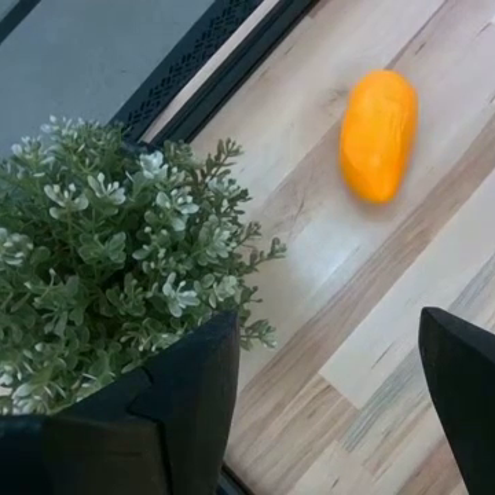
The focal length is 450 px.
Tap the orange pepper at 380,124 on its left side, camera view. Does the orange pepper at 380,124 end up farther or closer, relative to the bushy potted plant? Farther
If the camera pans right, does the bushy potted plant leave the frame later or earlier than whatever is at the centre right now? Earlier
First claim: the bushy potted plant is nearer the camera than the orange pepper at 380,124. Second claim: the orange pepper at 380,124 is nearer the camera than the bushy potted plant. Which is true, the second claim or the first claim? The first claim
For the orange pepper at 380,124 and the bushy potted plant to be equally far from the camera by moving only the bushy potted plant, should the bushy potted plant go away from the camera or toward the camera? Away from the camera
